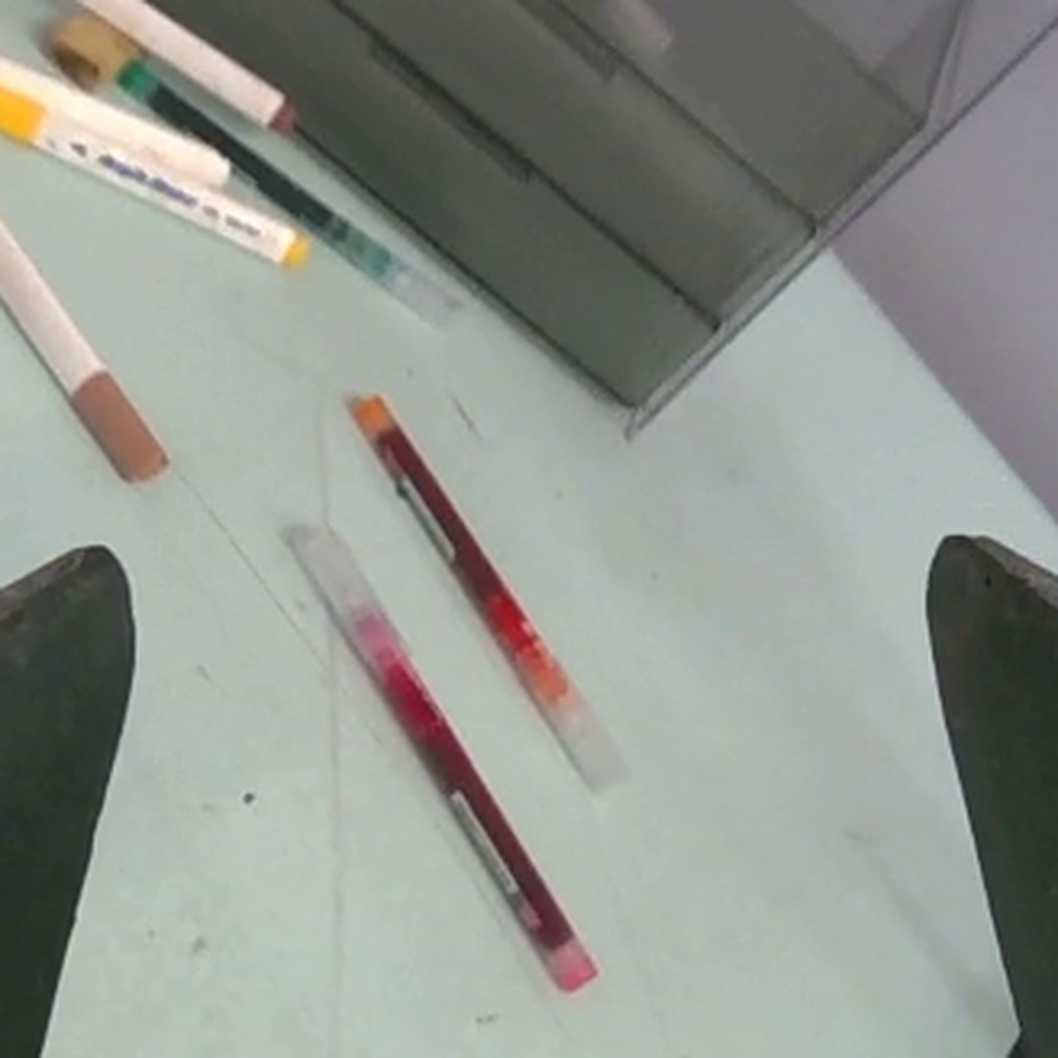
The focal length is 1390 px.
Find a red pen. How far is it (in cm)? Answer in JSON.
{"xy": [327, 562], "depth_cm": 39.8}
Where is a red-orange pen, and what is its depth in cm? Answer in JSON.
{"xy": [424, 491], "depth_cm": 43.2}
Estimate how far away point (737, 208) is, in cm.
47.6
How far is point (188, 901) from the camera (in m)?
0.314
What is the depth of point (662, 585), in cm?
48.1
